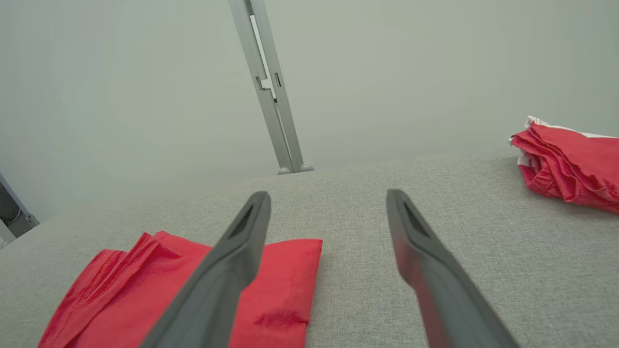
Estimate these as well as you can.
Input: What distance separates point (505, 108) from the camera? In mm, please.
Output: 702 mm.
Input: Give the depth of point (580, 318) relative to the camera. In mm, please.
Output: 187 mm.
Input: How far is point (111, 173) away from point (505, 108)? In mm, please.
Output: 1164 mm.
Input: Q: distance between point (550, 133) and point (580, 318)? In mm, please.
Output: 242 mm.
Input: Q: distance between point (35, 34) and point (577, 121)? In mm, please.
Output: 1436 mm.
